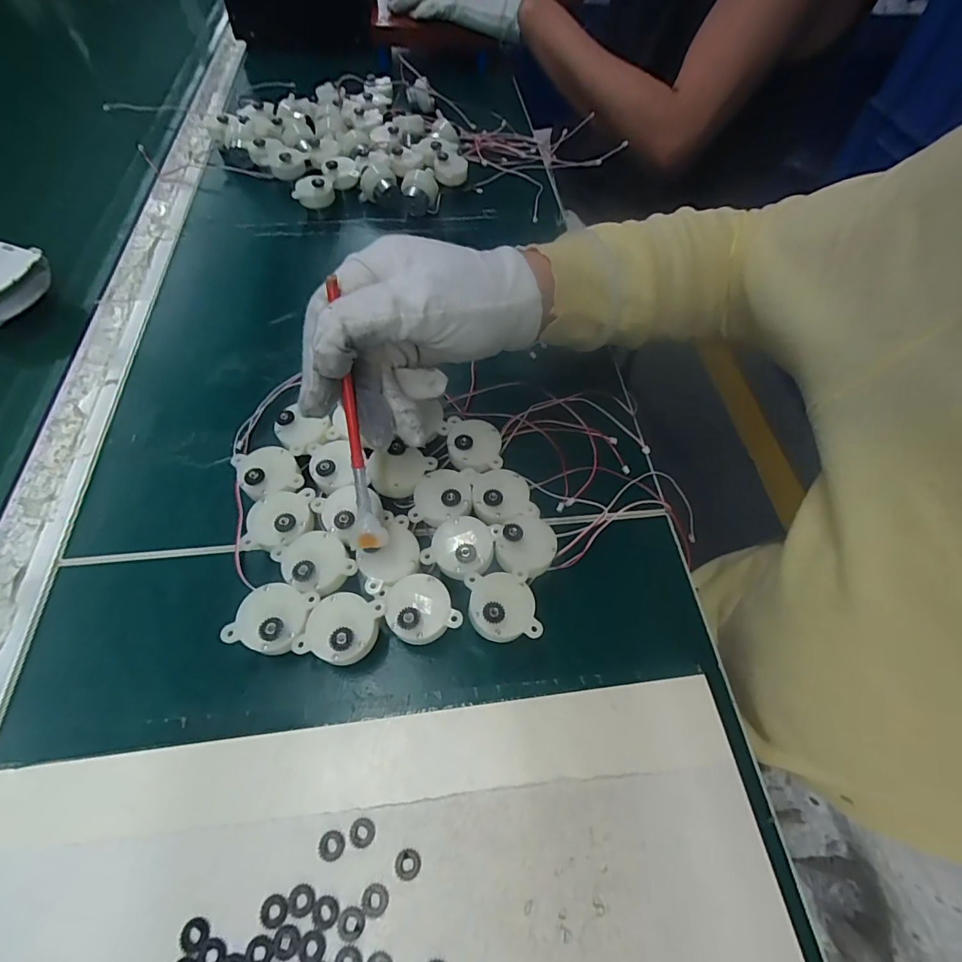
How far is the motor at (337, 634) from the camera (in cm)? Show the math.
Opposite edges: (307, 618), (376, 640)
Physical size ≈ 3.6 cm
Apparent size = √((376 - 307)² + (640 - 618)²) = 72 px
Focal length ≈ 480 px
Depth = focal length · physical size / apparent size = 480 · 3.6 / 72 = 24.0 cm
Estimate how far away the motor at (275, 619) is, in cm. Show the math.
Opposite edges: (285, 583), (252, 651)
Physical size ≈ 3.7 cm
Apparent size = √((285 - 252)² + (651 - 583)²) = 76 px
Depth = focal length · physical size / apparent size = 480 · 3.7 / 76 = 23.4 cm
